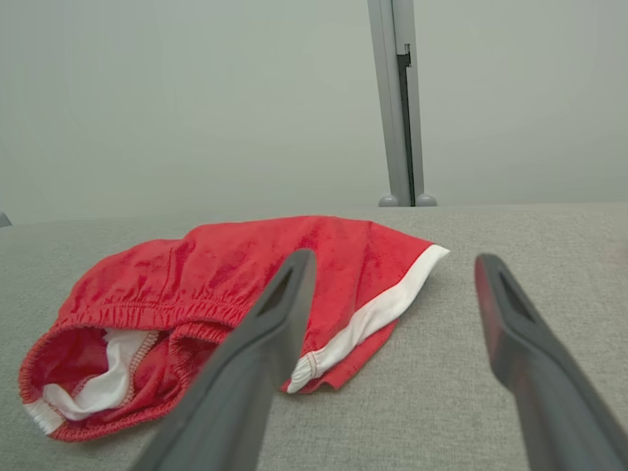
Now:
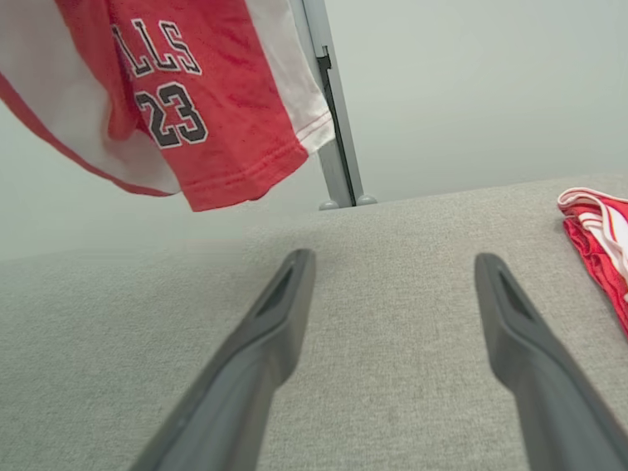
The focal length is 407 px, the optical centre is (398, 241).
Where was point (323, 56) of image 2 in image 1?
[404, 54]
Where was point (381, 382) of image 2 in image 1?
[463, 387]
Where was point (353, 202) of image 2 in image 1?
[413, 201]
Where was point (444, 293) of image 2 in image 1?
hidden
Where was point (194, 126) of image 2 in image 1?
moved
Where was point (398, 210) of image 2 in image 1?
[472, 216]
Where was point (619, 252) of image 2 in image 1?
out of view
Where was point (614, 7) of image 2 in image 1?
out of view
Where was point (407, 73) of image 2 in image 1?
[486, 78]
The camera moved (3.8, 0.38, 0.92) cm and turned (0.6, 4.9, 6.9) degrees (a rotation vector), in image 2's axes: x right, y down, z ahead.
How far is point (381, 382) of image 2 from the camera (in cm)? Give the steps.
In image 1: (463, 387)
Lens distortion: small
Without the rotation = (463, 387) rotated by (-0.6, -4.9, -6.9) degrees = (445, 383)
Parallax in x = 445 - 381 = 64 px
Pixels from centre = 445 - 398 = 47 px
Depth = (focal length * move right - pixels from centre * move ahead) / parallax = (407 * 3.8 - 47 * 0.92) / 64 = (1546.6 - 43.24) / 64 = 1503.36 / 64 = 23.5 cm
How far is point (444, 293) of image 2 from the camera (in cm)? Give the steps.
In image 1: hidden, so can't triangulate
Depth: about 28.9 cm
